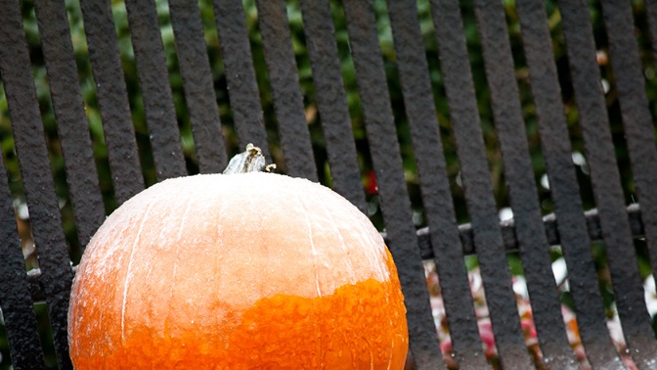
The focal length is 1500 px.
**Question:** real length of the pumpkin stem (m)?
**Answer:** 0.05

**Question:** How far from the pumpkin at pixel (239, 318) is the pumpkin stem at pixel (248, 161) (m)?
**Answer:** 0.20

**Question:** From this vantage point, how far off is the pumpkin at pixel (239, 318) (m)?
**Answer:** 1.27

